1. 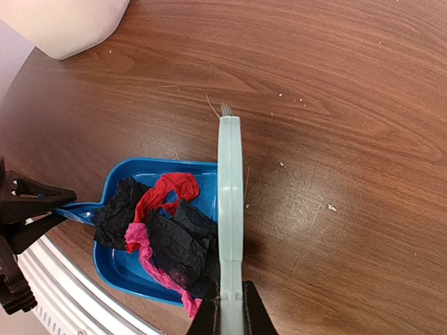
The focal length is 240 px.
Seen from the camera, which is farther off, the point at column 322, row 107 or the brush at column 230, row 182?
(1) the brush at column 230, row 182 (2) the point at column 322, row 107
(2)
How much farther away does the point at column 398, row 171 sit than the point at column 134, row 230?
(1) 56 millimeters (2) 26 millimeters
(2)
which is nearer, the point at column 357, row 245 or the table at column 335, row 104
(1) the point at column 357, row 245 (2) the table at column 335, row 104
(1)
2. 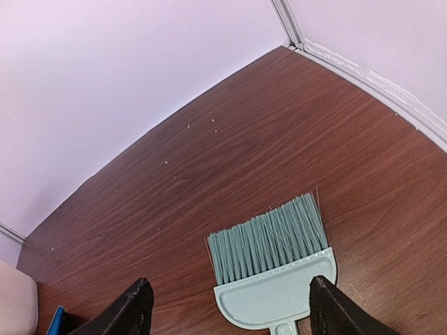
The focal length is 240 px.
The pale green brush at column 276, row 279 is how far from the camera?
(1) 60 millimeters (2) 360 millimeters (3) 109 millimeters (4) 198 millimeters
(4)
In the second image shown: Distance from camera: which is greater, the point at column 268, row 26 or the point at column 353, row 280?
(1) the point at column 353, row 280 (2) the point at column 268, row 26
(2)
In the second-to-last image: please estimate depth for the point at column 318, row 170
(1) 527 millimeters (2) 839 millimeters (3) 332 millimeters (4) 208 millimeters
(4)
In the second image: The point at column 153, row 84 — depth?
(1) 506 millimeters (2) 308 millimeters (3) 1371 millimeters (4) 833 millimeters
(1)
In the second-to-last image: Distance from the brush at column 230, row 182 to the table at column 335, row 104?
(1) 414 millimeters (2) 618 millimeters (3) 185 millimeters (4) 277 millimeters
(3)
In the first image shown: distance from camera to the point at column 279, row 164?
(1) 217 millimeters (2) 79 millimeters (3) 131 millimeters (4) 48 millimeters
(1)
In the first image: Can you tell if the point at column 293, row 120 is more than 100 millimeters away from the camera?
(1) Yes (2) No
(1)
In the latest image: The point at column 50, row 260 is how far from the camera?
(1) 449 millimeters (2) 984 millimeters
(1)
